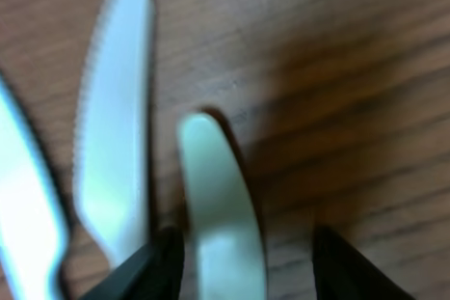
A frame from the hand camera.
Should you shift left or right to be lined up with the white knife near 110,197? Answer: Left
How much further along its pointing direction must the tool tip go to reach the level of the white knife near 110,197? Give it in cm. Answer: Approximately 0.8 cm
